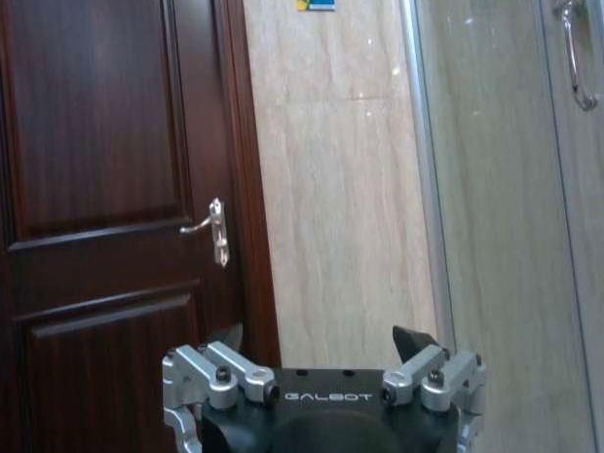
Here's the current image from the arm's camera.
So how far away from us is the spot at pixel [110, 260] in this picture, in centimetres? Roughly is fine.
I'd estimate 85 centimetres.
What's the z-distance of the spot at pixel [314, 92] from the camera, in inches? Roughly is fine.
It's roughly 36 inches from the lens.
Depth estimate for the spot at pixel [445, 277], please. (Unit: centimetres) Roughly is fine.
It's 93 centimetres away.
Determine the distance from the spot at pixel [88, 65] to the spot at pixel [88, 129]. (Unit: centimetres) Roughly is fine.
approx 13 centimetres
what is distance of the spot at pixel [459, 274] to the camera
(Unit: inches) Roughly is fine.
Roughly 36 inches.
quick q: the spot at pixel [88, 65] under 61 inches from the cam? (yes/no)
yes
